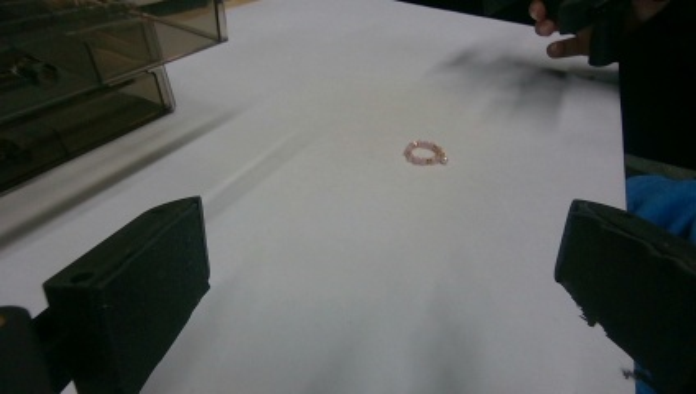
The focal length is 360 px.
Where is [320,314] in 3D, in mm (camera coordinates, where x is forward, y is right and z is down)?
(155, -12, 51)

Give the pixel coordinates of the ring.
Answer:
(425, 153)

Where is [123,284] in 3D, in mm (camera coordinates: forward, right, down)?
(60, -38, 15)

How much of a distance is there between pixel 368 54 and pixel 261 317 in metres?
0.326

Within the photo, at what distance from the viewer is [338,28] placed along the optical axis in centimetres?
45.8

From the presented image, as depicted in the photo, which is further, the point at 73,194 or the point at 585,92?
the point at 585,92

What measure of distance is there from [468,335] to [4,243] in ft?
0.724

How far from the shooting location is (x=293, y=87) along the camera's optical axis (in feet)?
1.051

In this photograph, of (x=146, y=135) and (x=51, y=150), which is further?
(x=146, y=135)

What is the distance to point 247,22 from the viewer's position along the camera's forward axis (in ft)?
1.510

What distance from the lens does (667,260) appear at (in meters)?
0.062

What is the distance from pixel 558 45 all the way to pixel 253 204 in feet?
1.212

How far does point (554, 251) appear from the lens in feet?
0.632

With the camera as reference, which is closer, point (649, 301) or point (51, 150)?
point (649, 301)

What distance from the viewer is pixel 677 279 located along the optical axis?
61 mm

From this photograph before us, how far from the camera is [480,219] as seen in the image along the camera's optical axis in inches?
8.16

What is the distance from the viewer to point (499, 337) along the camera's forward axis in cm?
15.3

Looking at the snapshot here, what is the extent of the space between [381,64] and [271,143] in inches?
7.21

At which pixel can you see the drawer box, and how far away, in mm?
(74,74), 144 mm
